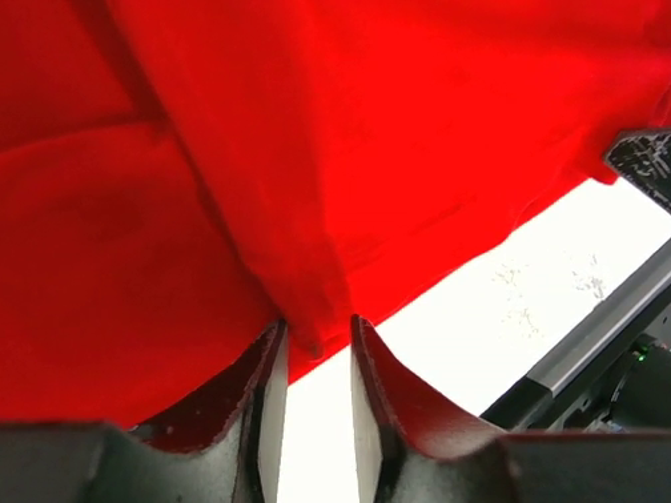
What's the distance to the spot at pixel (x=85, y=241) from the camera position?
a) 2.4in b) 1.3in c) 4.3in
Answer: c
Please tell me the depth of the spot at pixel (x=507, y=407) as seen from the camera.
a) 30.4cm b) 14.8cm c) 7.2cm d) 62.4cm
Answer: a
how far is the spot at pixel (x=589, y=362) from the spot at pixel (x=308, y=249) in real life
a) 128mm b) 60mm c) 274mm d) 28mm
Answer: c
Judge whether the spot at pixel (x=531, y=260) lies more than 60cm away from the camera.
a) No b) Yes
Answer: a
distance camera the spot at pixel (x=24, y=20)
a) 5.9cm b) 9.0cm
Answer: b
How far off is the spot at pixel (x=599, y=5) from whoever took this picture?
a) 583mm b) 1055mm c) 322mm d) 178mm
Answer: d
